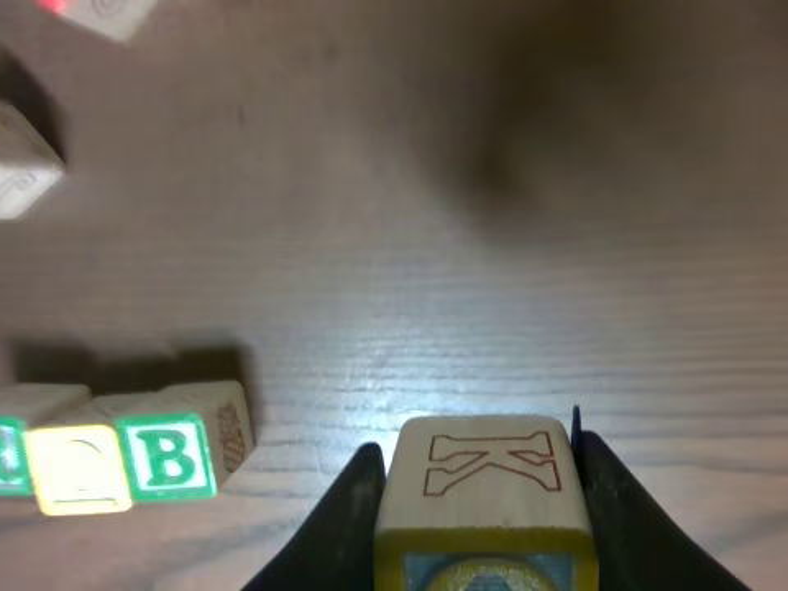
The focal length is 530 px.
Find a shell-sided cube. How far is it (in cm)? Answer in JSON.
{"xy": [481, 514], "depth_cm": 7.2}
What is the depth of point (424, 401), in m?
0.195
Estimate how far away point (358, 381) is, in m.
0.195
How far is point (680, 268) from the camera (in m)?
0.183
